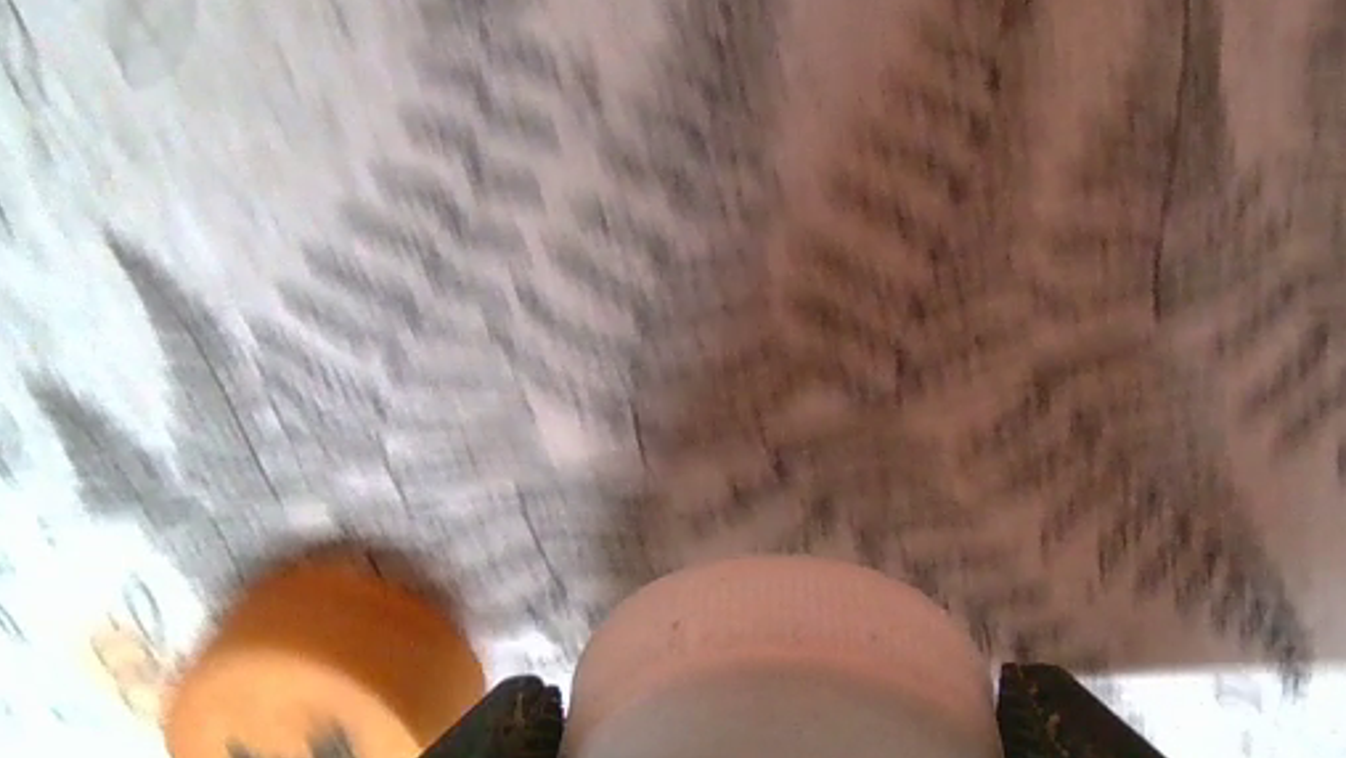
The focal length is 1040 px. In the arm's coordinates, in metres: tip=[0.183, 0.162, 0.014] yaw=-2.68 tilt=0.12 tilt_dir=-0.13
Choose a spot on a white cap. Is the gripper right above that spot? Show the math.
White cap: pixel (785, 738)
Where the gripper would land: (783, 720)
Offset right in the image ≈ 0.002 m
Offset up in the image ≈ 0.008 m
Image right, in the arm's axes = (cos(yaw), sin(yaw)) = (cos(-2.68), sin(-2.68)) = (-0.895, -0.445)
Image up, in the arm's axes = (-sin(yaw), cos(yaw)) = (0.445, -0.895)
Move = offset right * image right + offset up * image up = 0.002 * (-0.895, -0.445) + 0.008 * (0.445, -0.895) = (0.002, -0.008) m
Goal = tip + move = (0.183, 0.162) + (0.002, -0.008) = (0.185, 0.154) m
Length of the move = sqrt(0.002^2 + (-0.008)^2) = 0.008 m
Lined up (within 0.02 m)? 0.008 < 0.02, so yes
